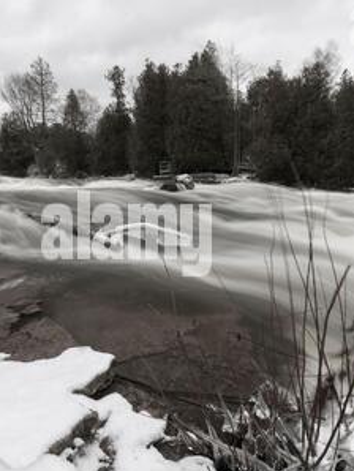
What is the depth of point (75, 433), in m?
2.176
